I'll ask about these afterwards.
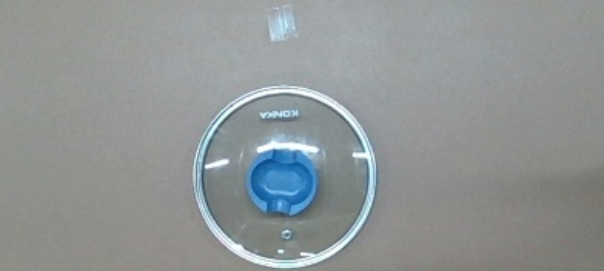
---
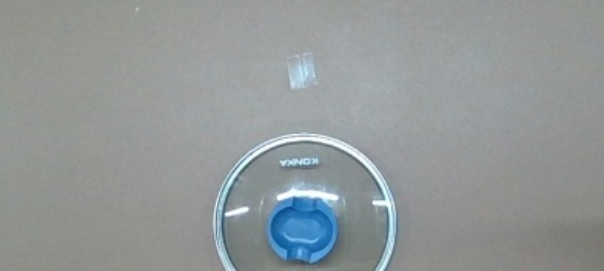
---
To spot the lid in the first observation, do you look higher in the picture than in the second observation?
yes
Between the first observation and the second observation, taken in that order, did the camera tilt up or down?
up
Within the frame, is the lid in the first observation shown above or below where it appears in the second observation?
above
